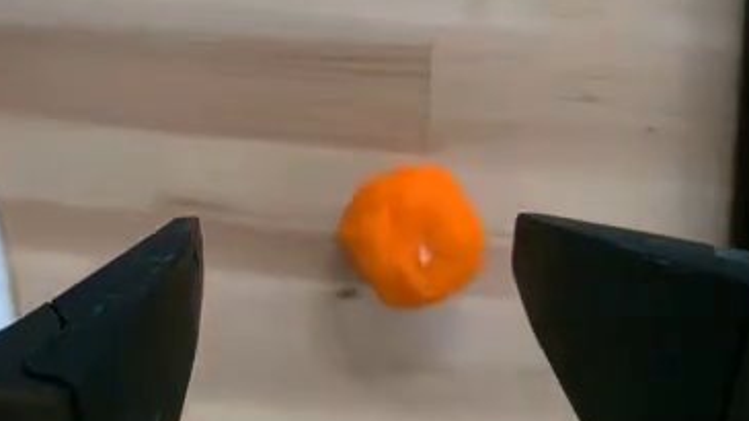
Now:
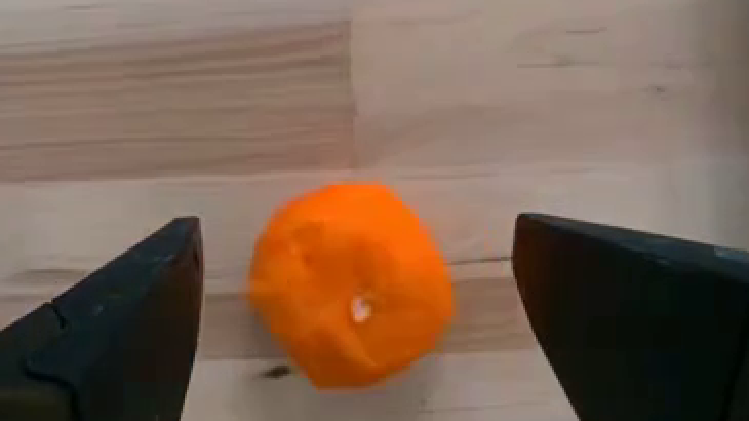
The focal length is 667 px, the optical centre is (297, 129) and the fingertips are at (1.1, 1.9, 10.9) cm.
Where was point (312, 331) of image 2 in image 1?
[389, 265]
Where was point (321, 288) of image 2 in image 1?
[398, 236]
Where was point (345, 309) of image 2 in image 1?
[414, 252]
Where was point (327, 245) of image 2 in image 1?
[403, 208]
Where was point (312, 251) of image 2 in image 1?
[393, 211]
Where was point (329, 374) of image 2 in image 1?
[396, 297]
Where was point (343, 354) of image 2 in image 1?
[409, 283]
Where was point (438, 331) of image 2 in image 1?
[471, 277]
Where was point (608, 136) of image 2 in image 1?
[611, 158]
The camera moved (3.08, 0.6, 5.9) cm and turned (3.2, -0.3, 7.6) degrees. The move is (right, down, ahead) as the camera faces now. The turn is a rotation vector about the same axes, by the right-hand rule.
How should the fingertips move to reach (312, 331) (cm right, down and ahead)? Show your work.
Same point in image 1: (389, 265)
Lens distortion: small
With the camera's turn undone = (389, 265) rotated by (-3.2, 0.3, -7.6) degrees = (414, 290)
Disparity in x = 414 − 312 = 102 px
Pixels from centre = 414 − 297 = 117 px
Depth = (focal length × move right − pixels from centre × move ahead) / disparity = (667 × 3.08 − 117 × 5.9) / 102 = (2054.36 − 690.3) / 102 = 1364.06 / 102 = 13.4 cm
Right of the camera = (x − centre x) × depth / focal length = (312 − 297) × 13.4 / 667 = 0.3 cm
Down from the camera = (y − centre y) × depth / focal length = (331 − 129) × 13.4 / 667 = 4.1 cm
From the fingertips = (right, down, depth) − fingertips = (0.3, 4.1, 13.4) − (1.1, 1.9, 10.9) = (-0.8, 2.2, 2.5) cm
Would the fingertips close on that exact spot? no
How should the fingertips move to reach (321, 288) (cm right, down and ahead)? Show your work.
Same point in image 1: (398, 236)
Lens distortion: small
With the camera's turn undone = (398, 236) rotated by (-3.2, 0.3, -7.6) degrees = (418, 260)
Disparity in x = 418 − 321 = 97 px
Pixels from centre = 418 − 297 = 121 px
Depth = (focal length × move right − pixels from centre × move ahead) / disparity = (667 × 3.08 − 121 × 5.9) / 97 = (2054.36 − 713.9) / 97 = 1340.46 / 97 = 13.8 cm
Right of the camera = (x − centre x) × depth / focal length = (321 − 297) × 13.8 / 667 = 0.5 cm
Down from the camera = (y − centre y) × depth / focal length = (288 − 129) × 13.8 / 667 = 3.3 cm
From the fingertips = (right, down, depth) − fingertips = (0.5, 3.3, 13.8) − (1.1, 1.9, 10.9) = (-0.6, 1.4, 2.9) cm
Would the fingertips close on that exact spot? no
